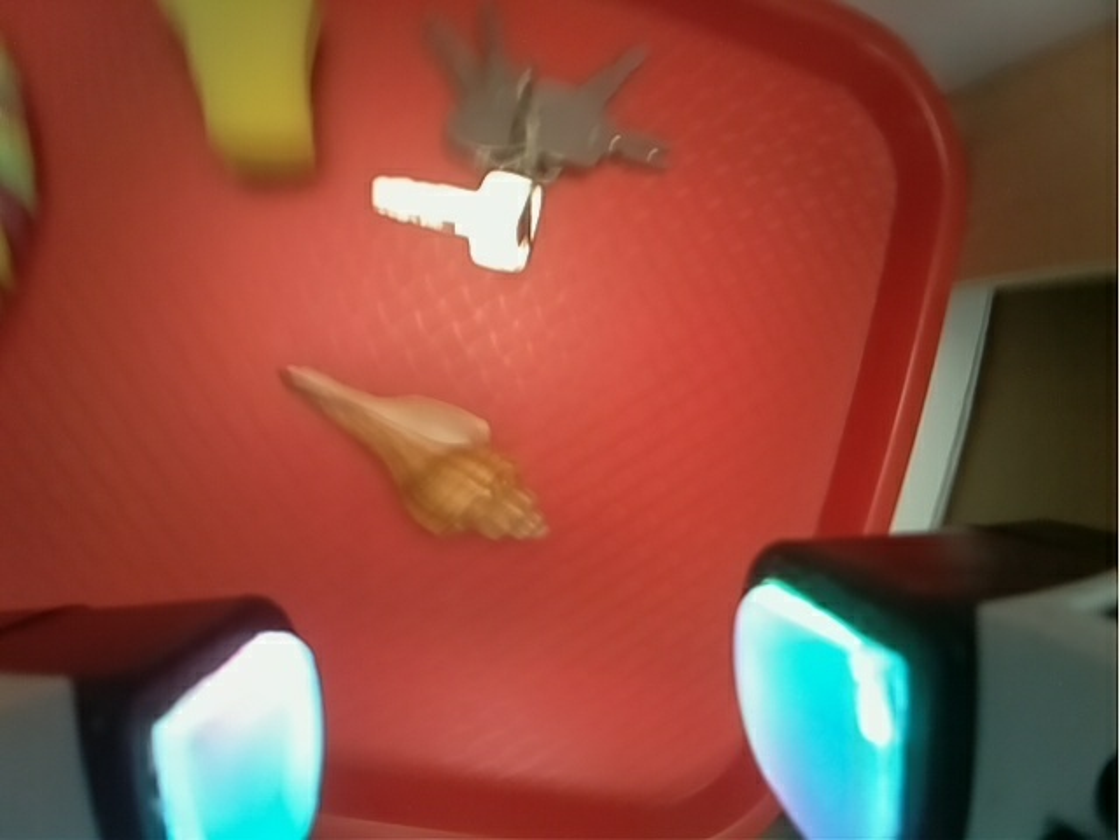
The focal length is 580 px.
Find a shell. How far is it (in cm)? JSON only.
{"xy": [457, 485], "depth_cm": 14.8}
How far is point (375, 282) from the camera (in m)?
0.170
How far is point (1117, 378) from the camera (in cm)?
16.7
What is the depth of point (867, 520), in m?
0.199
